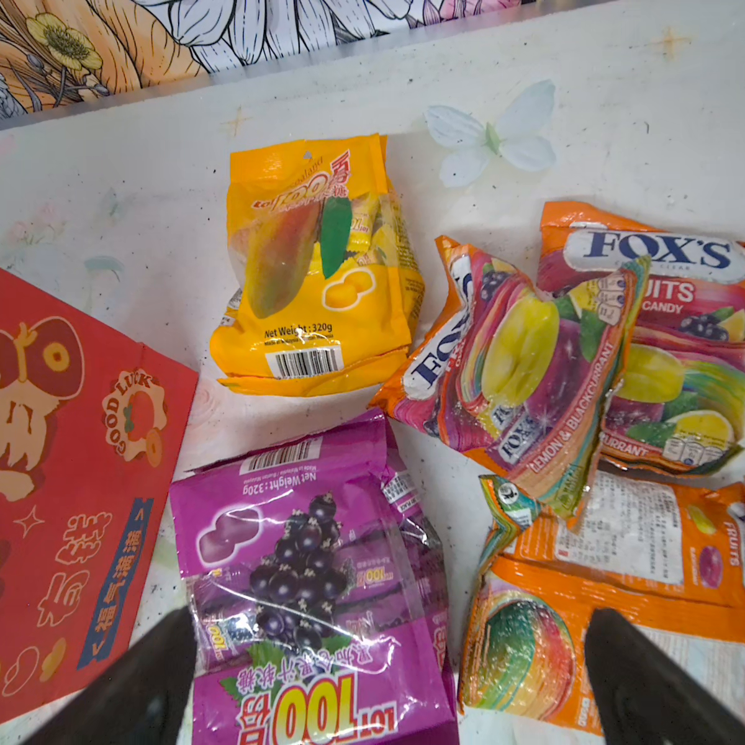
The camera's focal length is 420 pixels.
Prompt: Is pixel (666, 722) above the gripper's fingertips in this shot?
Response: no

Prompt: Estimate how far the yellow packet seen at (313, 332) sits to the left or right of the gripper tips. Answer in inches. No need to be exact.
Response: 2 to the left

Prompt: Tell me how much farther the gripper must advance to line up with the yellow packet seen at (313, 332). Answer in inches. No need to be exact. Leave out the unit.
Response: 7

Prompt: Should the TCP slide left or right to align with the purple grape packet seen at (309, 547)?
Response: left

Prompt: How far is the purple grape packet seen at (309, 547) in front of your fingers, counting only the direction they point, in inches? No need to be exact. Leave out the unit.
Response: 4

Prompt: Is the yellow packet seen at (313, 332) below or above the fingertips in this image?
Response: above

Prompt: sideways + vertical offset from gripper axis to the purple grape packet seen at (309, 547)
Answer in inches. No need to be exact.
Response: 2 to the left, 3 down

